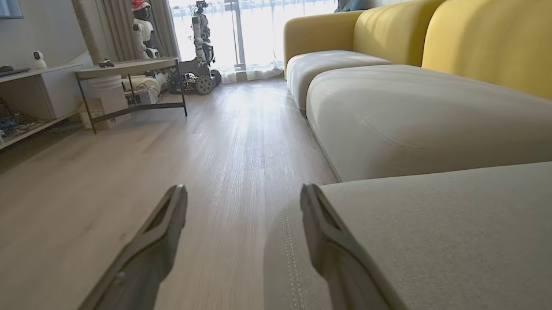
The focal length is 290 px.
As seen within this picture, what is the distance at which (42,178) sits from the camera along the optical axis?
136.9 centimetres

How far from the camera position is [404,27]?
66.86 inches

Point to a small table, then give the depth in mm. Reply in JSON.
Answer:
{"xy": [138, 66], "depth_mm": 1801}

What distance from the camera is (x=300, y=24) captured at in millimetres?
2703

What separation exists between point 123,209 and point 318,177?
786 millimetres

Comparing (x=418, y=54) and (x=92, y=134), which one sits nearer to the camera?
(x=418, y=54)

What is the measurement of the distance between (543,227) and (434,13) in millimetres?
1455

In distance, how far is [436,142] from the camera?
24.90 inches

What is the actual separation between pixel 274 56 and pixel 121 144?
254.1 cm

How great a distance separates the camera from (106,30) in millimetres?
3113

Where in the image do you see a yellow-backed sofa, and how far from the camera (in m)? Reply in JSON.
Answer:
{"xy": [508, 37], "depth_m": 1.001}

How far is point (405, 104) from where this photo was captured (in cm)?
83.0

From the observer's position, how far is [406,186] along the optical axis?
0.446m

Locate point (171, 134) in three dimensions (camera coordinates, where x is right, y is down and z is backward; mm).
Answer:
(-704, -135, -1870)

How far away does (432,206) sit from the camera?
1.278ft

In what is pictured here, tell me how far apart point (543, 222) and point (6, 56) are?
2738mm

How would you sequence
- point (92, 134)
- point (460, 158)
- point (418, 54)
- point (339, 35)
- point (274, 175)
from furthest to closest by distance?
point (339, 35)
point (92, 134)
point (418, 54)
point (274, 175)
point (460, 158)

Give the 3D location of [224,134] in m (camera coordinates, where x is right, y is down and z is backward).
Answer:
(-0.325, -0.126, -1.785)

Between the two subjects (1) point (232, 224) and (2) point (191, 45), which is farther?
(2) point (191, 45)
